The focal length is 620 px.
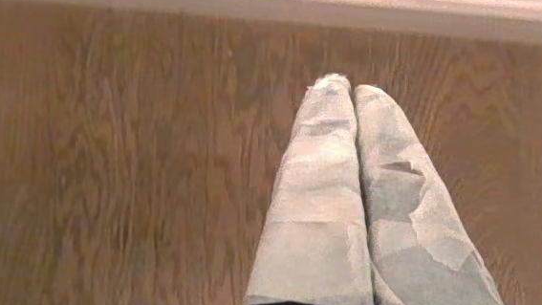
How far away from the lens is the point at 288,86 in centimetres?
73.6

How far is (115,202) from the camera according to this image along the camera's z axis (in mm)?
700

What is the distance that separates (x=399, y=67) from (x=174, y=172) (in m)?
0.298

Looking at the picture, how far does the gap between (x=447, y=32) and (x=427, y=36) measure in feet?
0.082

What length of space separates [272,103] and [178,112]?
4.41 inches

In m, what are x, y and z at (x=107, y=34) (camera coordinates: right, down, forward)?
(-0.199, -0.144, 0.752)

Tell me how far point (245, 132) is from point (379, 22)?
0.701 ft

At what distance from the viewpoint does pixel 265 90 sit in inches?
28.95

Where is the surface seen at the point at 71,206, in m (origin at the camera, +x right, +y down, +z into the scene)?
(-0.223, 0.060, 0.697)

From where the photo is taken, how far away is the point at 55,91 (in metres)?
0.733

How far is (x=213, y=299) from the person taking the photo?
26.50 inches

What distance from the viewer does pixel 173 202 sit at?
0.700 m

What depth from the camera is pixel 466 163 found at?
71.7 centimetres

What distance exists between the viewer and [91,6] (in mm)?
762

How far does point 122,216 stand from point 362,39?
0.355 meters

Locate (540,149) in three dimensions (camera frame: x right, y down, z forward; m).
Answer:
(0.323, -0.004, 0.723)

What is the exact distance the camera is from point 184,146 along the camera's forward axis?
71.7 centimetres

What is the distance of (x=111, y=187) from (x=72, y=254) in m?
0.084
